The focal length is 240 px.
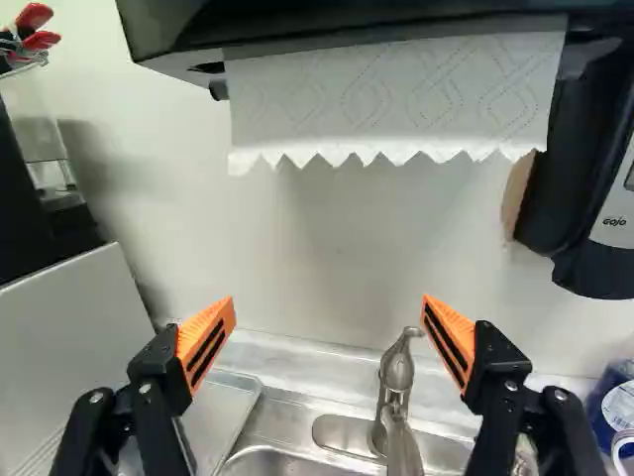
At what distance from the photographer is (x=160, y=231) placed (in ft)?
1.54

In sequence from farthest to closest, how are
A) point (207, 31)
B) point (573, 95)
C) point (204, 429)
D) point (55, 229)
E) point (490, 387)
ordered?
1. point (204, 429)
2. point (55, 229)
3. point (573, 95)
4. point (207, 31)
5. point (490, 387)

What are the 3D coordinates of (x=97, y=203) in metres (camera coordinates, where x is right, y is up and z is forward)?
(-0.469, 0.091, 0.480)

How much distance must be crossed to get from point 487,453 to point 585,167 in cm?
29.2

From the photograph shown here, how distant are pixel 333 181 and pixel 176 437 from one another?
0.33 metres

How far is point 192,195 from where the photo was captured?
0.42m

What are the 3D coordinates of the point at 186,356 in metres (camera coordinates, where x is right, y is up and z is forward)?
(-0.071, -0.056, 0.121)

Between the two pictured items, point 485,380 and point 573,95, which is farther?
point 573,95

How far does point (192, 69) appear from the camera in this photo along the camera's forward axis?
16.8 cm

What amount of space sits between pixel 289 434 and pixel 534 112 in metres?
0.53

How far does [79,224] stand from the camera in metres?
0.37

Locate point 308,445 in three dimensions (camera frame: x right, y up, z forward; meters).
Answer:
(-0.030, -0.338, 0.403)

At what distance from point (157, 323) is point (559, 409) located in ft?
2.29

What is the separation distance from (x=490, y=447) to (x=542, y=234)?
0.970ft

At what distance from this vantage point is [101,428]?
0.301 feet

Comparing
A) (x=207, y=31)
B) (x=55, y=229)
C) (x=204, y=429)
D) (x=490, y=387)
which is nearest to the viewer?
(x=490, y=387)

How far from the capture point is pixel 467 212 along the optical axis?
0.33 m

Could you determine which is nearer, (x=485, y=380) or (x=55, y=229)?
(x=485, y=380)

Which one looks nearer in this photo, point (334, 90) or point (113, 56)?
point (334, 90)

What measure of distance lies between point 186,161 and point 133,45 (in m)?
0.28

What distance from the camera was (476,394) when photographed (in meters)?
0.11

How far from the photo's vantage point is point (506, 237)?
0.33 metres

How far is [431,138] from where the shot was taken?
0.477 ft
